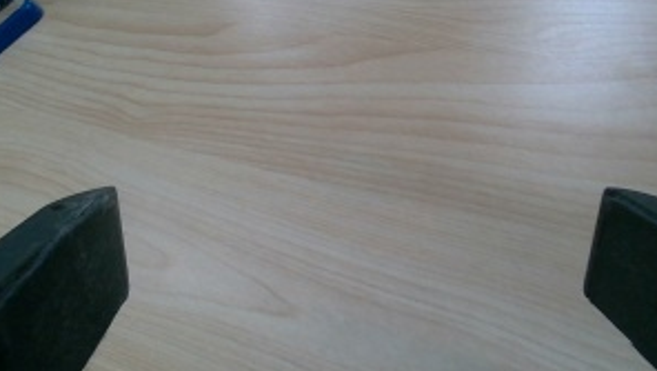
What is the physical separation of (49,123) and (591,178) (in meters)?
0.23

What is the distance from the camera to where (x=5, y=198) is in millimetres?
197

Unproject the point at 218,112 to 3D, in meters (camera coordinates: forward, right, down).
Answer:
(0.210, -0.048, -0.032)

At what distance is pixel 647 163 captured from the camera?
0.16 m

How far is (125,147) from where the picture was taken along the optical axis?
0.671 feet

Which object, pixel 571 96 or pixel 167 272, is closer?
pixel 167 272

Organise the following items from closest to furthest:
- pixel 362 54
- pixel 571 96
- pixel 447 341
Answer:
pixel 447 341, pixel 571 96, pixel 362 54

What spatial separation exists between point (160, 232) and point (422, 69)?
0.13m

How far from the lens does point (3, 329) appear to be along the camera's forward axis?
0.06 m

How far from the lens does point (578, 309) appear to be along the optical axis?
13.7cm

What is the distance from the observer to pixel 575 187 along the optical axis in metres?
0.16

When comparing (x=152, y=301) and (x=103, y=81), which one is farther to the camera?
(x=103, y=81)

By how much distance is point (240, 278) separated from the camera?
159 millimetres

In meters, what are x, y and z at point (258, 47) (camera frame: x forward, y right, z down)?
(0.235, -0.034, -0.068)

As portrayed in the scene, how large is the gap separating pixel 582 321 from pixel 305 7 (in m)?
0.19

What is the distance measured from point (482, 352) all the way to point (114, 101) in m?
0.19

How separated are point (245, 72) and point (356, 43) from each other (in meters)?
0.05

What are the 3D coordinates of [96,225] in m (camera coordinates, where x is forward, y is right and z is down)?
(0.080, -0.039, 0.007)

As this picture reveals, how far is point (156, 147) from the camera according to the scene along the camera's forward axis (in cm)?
20.2

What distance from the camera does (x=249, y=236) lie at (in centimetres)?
16.9

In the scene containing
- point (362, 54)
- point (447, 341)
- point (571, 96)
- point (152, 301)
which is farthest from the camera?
point (362, 54)

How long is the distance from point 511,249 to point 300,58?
12.9cm

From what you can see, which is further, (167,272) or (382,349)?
(167,272)
